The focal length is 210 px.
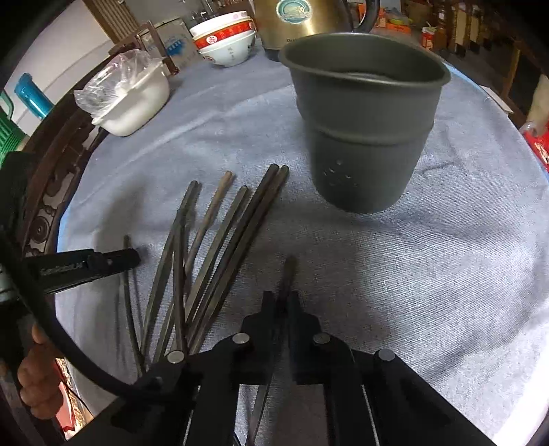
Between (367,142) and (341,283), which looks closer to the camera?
(367,142)

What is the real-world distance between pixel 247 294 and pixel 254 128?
166 millimetres

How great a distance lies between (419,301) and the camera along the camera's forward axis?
0.362ft

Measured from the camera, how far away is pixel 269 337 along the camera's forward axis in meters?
0.086

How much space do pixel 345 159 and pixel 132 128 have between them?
407 mm

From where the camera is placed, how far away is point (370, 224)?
0.444 feet

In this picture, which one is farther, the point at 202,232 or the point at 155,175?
the point at 155,175

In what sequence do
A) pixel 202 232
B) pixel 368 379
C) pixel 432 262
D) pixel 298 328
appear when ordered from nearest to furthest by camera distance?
pixel 368 379, pixel 298 328, pixel 432 262, pixel 202 232

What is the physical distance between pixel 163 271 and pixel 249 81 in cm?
28.9

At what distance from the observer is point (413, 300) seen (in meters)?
0.112

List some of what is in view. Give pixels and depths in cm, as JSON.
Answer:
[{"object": "white dish", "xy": [134, 100], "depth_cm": 23.7}, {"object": "grey perforated utensil cup", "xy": [364, 130], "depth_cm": 7.3}]

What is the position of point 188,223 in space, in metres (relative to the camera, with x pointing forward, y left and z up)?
(0.174, 0.079, 0.016)

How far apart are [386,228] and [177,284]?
0.159 m

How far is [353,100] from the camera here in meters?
0.060

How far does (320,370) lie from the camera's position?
0.219ft

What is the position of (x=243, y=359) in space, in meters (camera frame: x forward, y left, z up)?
(0.073, 0.014, -0.046)

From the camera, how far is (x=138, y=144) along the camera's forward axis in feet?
0.877

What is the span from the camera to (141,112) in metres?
0.271
